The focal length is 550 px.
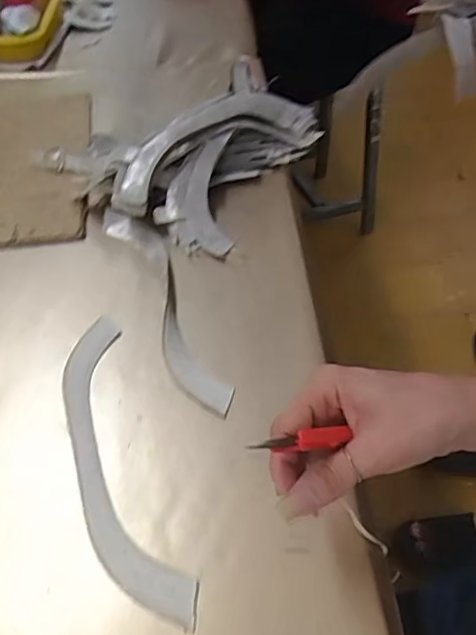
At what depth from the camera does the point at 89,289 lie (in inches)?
20.64

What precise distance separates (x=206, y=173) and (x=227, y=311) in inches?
6.39

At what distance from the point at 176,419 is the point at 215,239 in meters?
0.20

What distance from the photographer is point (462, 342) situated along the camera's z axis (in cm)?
148.2

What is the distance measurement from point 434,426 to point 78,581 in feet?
0.80

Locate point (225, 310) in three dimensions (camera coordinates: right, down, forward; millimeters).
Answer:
(-12, -7, 526)

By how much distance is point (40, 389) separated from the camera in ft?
1.47

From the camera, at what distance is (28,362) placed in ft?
1.54

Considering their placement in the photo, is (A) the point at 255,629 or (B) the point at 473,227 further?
(B) the point at 473,227

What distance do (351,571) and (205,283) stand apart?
282 millimetres

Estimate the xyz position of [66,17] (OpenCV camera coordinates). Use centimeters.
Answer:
(-28.9, -50.5, 92.8)

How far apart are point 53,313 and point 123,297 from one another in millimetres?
66

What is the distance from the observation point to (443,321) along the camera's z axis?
57.27 inches

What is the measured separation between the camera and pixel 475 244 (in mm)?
1561

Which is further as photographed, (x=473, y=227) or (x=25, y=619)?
(x=473, y=227)

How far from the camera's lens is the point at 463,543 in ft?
3.29

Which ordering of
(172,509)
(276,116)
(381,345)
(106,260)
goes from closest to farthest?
(172,509) < (106,260) < (276,116) < (381,345)

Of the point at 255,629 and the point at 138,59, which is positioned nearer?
the point at 255,629

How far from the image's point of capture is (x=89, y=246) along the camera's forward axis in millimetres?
567

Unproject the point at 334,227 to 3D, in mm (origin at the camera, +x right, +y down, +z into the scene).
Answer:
(271, -253, 1570)

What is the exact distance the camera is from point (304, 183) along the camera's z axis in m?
1.83

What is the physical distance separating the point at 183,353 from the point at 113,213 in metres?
0.19

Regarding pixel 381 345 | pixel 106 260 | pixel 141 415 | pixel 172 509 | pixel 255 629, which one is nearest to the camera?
pixel 255 629
